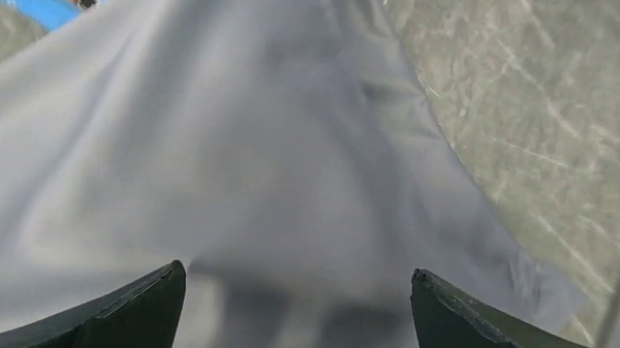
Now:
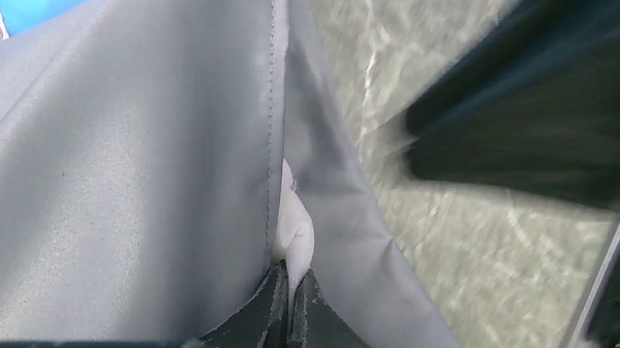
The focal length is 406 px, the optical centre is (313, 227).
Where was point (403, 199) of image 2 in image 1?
[430, 105]
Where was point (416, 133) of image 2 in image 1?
moved
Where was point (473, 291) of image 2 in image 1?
[518, 183]
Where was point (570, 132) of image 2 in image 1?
out of view
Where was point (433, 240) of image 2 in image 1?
[466, 138]
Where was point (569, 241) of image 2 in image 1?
out of view
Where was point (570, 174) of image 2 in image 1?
out of view
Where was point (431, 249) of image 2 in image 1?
[465, 146]
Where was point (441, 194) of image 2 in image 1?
[470, 96]
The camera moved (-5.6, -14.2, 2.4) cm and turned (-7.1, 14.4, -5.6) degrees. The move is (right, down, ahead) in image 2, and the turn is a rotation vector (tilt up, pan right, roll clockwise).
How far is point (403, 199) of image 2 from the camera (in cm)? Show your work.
In image 1: (430, 105)
Lens distortion: small
With the camera's turn undone = (430, 105) rotated by (7.1, -14.4, 5.6) degrees = (341, 62)
Shift in y = 62 − 199 = -137 px
Pixels from centre = 62 − 227 = -165 px
Depth = (focal length × move down − pixels from centre × move ahead) / shift = (406 × (-14.2) − (-165) × 2.4) / (-137) = (-5765.2 − (-396)) / (-137) = -5369.2 / (-137) = 39.2 cm
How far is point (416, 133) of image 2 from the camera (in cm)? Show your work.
In image 1: it moved, so can't triangulate
Depth ≈ 15.7 cm
